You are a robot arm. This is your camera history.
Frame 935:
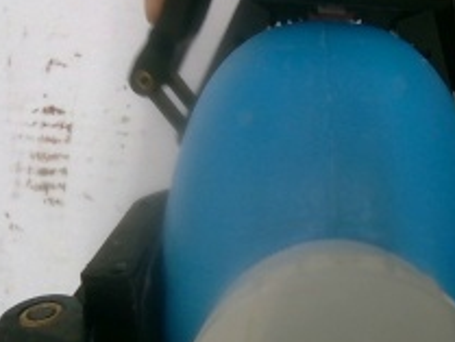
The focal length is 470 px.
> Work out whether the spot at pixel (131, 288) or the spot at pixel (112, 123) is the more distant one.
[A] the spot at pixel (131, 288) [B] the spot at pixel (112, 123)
B
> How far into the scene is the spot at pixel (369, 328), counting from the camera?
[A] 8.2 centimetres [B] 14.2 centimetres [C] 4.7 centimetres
C
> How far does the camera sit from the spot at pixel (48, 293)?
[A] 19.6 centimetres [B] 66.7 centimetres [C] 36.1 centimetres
C
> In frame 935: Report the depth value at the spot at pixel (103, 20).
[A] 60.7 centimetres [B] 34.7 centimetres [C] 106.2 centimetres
B
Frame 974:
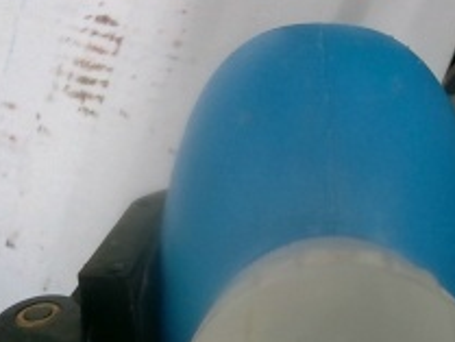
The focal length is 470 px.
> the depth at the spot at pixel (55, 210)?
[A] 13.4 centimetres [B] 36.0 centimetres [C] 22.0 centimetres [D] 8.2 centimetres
B
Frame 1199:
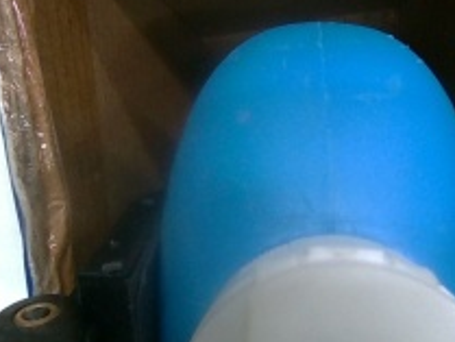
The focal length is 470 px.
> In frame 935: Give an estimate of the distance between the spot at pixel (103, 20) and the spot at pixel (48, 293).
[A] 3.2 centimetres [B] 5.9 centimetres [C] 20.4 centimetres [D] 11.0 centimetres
C
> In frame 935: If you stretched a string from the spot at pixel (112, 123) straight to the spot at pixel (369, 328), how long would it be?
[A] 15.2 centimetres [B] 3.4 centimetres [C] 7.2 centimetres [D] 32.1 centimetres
D
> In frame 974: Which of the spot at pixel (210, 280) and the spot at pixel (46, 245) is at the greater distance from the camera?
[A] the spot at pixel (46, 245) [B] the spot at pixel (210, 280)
A
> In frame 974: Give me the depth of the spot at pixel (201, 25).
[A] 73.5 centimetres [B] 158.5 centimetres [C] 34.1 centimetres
C
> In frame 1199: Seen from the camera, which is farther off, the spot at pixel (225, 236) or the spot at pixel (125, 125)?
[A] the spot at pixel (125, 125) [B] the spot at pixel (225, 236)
A
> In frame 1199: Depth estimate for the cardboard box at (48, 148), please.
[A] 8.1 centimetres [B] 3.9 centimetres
A
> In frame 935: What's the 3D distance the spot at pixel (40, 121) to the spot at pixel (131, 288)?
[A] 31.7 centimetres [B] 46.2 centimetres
A
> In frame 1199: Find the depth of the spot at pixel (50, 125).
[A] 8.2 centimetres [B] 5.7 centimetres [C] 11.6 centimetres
A
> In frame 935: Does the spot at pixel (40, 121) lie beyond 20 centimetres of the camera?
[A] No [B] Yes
B
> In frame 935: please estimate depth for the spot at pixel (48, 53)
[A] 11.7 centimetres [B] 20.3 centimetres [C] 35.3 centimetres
C
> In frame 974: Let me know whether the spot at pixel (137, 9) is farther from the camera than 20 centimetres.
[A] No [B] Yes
B
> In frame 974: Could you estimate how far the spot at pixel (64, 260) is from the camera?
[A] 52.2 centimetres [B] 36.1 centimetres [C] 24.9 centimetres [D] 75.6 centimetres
B
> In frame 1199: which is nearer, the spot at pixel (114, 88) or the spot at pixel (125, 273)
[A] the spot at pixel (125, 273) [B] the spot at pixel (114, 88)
A
